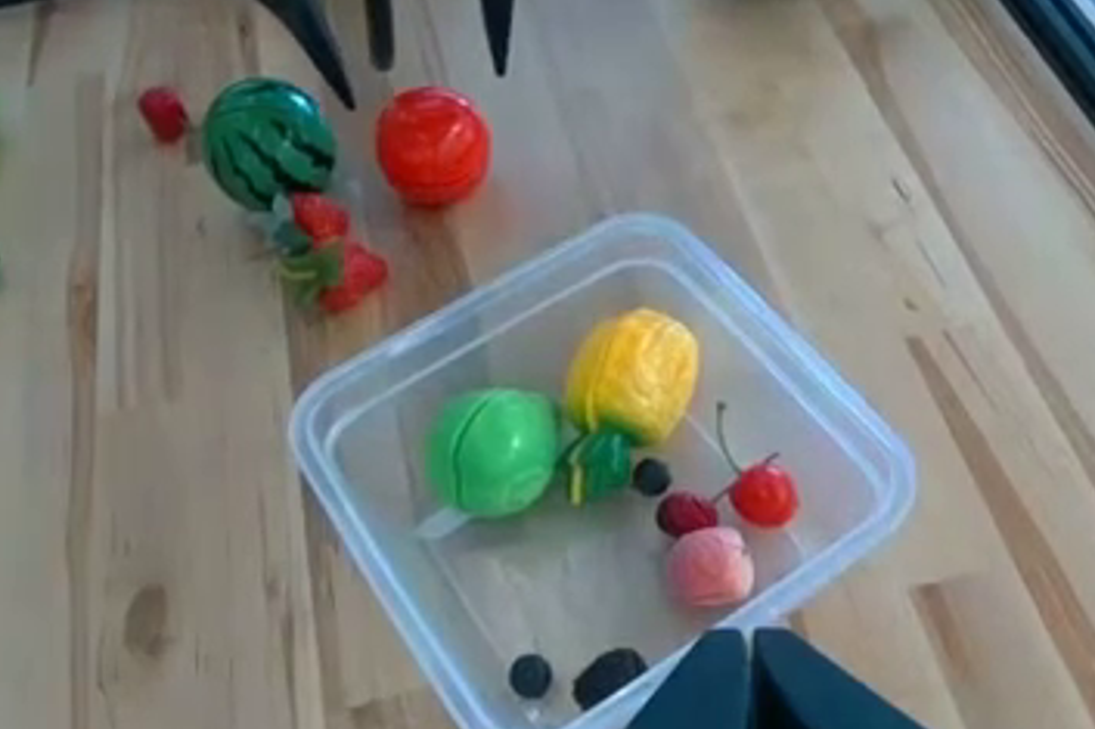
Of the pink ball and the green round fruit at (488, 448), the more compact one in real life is the pink ball.
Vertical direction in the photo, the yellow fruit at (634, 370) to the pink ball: down.
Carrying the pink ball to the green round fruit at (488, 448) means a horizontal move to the left in the frame.
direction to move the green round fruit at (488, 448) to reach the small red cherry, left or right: right
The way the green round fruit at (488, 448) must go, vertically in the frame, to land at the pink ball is down.
